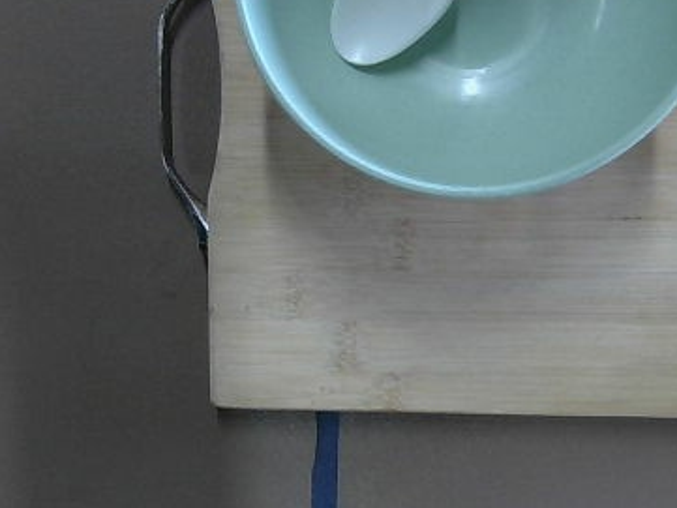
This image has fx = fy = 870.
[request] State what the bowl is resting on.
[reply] The bowl is resting on a wooden board.
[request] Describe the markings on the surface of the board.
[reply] The board has fine straight grain lines with a few darker brownish patches.
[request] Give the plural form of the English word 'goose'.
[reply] Geese
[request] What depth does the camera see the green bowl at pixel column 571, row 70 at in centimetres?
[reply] 27.3
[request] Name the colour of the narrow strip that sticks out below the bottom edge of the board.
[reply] The narrow strip is dark blue.
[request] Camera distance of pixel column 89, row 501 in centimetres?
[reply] 34.3
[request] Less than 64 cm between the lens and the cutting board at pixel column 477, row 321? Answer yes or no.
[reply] yes
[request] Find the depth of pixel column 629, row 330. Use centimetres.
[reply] 31.6
